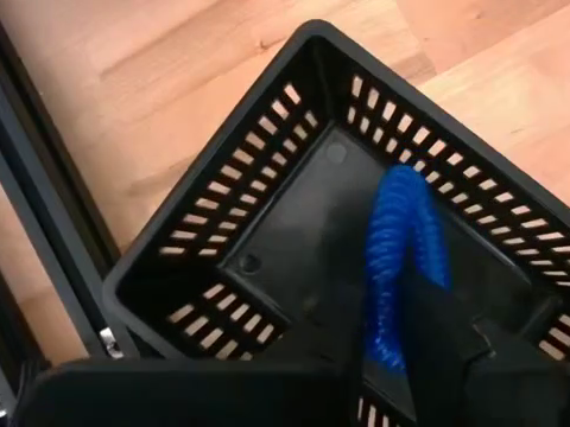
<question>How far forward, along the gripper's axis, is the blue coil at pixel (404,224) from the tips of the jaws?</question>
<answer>approx. 0.6 inches</answer>
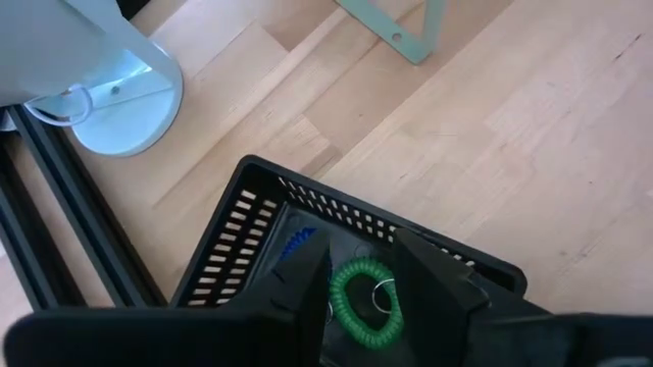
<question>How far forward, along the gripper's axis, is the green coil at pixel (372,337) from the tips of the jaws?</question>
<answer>approx. 2.2 inches</answer>
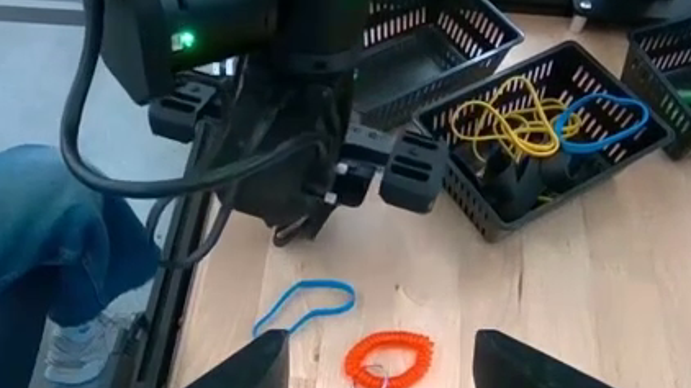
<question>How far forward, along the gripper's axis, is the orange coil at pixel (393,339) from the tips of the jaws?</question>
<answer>approx. 8.7 inches</answer>
